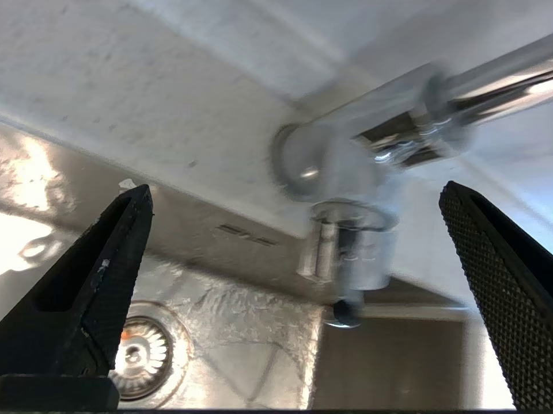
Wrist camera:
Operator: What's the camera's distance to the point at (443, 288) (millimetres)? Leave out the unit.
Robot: 342
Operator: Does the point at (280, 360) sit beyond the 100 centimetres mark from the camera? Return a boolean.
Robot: False
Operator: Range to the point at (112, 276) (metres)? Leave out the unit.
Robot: 0.083
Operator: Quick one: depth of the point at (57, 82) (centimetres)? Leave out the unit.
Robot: 18.2
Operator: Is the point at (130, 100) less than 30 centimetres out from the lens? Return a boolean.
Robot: True
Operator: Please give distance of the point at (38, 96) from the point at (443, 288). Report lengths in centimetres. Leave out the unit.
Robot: 33.7
